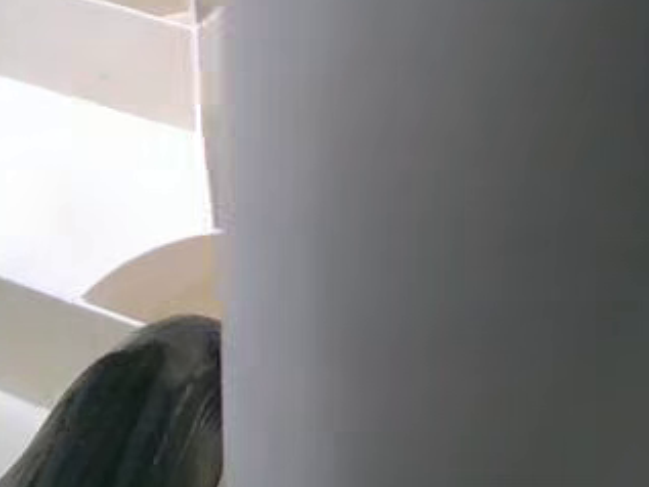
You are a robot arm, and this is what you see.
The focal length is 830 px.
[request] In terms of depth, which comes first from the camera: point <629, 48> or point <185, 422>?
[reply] point <629, 48>
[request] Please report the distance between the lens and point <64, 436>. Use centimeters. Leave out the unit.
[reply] 6.6
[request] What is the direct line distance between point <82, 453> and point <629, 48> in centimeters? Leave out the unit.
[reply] 4.9
